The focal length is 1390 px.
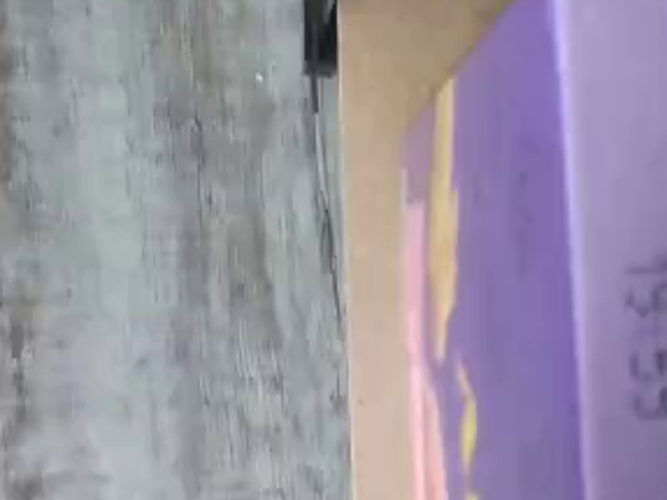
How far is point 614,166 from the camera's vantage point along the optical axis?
0.334ft

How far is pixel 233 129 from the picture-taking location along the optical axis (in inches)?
14.70

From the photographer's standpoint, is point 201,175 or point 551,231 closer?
point 551,231

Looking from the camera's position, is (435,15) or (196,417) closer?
(435,15)

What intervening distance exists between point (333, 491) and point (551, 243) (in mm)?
272

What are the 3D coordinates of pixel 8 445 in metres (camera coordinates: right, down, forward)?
(-0.085, 0.051, 0.368)

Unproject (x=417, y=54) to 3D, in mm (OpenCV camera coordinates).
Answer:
(18, -42, 302)

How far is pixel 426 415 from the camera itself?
0.706ft

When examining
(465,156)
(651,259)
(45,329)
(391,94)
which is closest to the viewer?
(651,259)

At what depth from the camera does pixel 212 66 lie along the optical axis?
37.3 cm

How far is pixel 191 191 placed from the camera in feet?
1.222

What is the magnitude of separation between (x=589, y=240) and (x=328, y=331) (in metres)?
0.274

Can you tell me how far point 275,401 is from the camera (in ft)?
1.222

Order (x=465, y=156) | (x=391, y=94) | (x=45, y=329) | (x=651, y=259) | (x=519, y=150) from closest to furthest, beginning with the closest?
(x=651, y=259), (x=519, y=150), (x=465, y=156), (x=391, y=94), (x=45, y=329)

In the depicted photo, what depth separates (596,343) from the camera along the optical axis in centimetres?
10.2

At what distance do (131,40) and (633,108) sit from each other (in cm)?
28.5

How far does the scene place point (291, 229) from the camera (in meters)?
0.374

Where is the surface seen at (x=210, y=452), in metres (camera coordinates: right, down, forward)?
(-0.033, 0.053, 0.371)

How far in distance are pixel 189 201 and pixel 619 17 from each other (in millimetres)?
277

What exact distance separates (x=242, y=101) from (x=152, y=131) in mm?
25

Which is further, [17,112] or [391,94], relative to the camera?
[17,112]

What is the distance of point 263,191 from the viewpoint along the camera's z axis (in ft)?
1.226

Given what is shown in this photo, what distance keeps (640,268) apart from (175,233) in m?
0.278
